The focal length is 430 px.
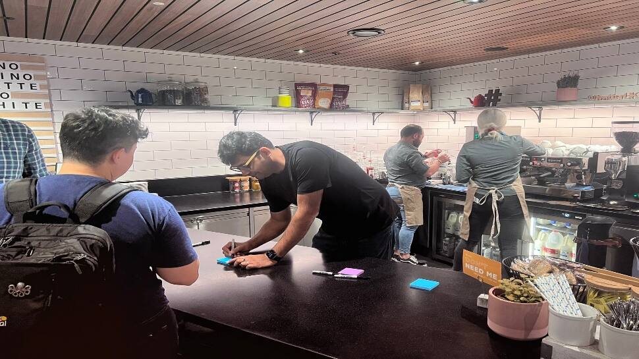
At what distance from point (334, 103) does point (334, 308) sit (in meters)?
4.13

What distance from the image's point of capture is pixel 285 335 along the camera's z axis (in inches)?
53.5

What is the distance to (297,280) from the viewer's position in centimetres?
183

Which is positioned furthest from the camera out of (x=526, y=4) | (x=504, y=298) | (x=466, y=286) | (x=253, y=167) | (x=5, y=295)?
(x=526, y=4)

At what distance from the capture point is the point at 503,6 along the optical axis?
9.31 feet

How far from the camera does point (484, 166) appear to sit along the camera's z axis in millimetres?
3762

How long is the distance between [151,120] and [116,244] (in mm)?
3456

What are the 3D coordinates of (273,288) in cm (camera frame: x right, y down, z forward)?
(-19, 44, 174)

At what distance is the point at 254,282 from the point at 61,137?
0.92 m

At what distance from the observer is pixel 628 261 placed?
3.35 m

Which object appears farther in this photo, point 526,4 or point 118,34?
point 118,34

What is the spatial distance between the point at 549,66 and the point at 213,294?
4.63m

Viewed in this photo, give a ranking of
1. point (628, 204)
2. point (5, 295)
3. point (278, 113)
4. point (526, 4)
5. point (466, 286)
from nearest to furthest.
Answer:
1. point (5, 295)
2. point (466, 286)
3. point (526, 4)
4. point (628, 204)
5. point (278, 113)

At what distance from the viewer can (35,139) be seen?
2807 mm

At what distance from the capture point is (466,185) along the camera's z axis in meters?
4.86

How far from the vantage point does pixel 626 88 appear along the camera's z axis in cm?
422

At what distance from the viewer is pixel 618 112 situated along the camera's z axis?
14.1ft

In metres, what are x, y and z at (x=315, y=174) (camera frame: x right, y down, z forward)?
(-0.02, -0.02, 2.18)

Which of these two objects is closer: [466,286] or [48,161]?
[466,286]

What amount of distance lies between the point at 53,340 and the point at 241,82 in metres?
4.10

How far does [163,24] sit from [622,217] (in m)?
3.88

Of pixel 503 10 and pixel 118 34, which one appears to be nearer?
pixel 503 10

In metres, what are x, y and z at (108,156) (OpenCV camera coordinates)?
(-0.66, -0.07, 1.33)
